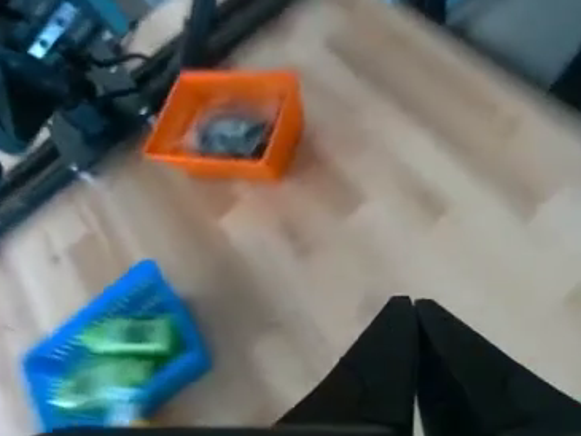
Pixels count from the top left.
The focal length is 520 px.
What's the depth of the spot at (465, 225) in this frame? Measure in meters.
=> 0.434
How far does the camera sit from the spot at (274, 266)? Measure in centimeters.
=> 49.6
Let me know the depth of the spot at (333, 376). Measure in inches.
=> 2.7
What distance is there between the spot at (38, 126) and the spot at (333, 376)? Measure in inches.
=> 15.6
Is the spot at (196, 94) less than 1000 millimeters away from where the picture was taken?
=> yes
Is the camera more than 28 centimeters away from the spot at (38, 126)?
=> yes
